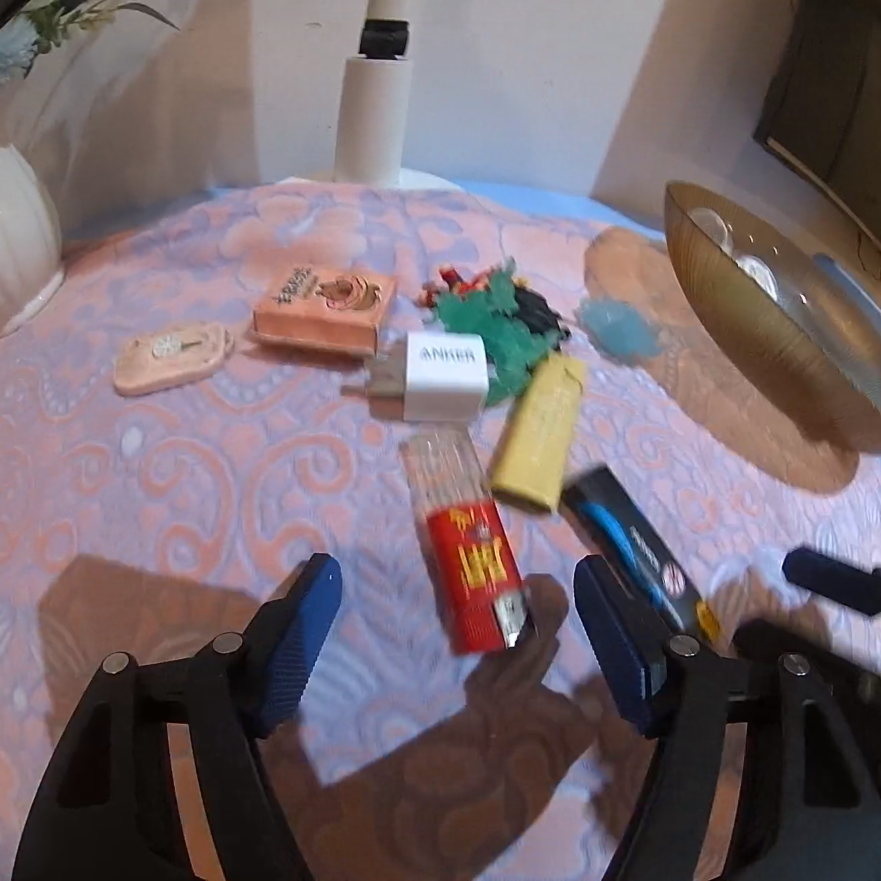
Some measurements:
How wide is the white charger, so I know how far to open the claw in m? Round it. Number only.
0.03
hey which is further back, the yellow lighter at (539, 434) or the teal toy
teal toy
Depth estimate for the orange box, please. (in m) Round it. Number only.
0.15
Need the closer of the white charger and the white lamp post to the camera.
white charger
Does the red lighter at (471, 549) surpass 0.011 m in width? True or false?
true
